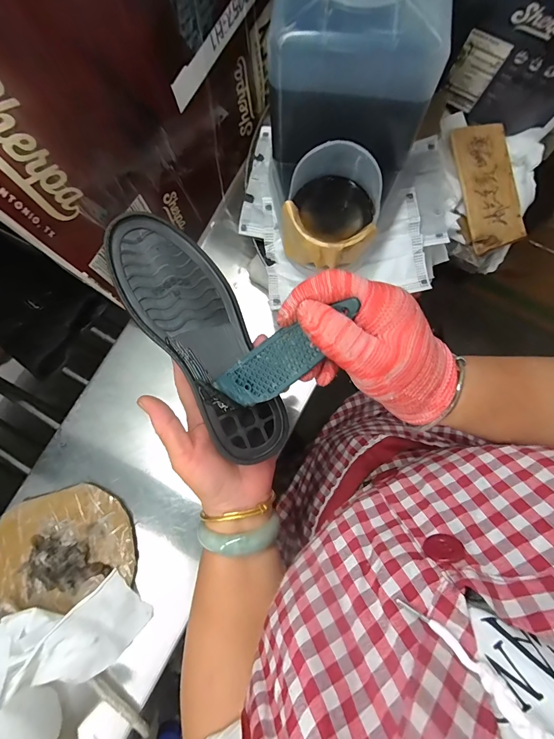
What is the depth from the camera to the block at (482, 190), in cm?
41.0
